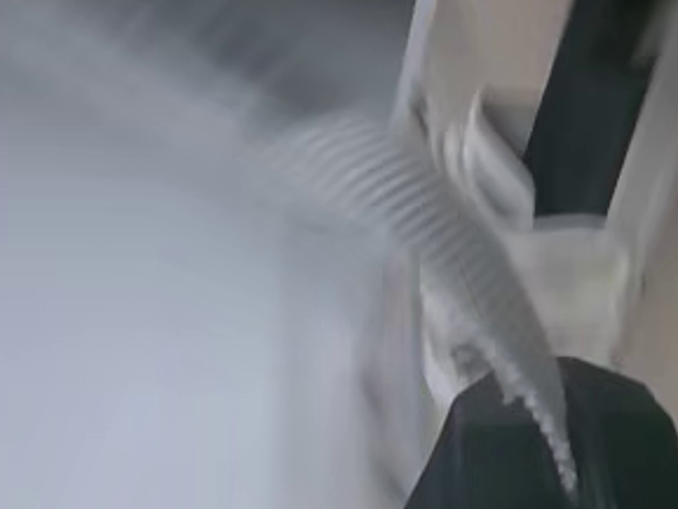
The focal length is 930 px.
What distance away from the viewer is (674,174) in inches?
10.86

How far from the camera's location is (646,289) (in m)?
0.305

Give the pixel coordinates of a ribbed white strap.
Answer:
(409, 216)

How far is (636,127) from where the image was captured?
0.868 feet

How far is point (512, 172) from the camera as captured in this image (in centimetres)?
30.5

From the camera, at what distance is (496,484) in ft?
0.210

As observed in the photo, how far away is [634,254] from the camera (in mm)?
297
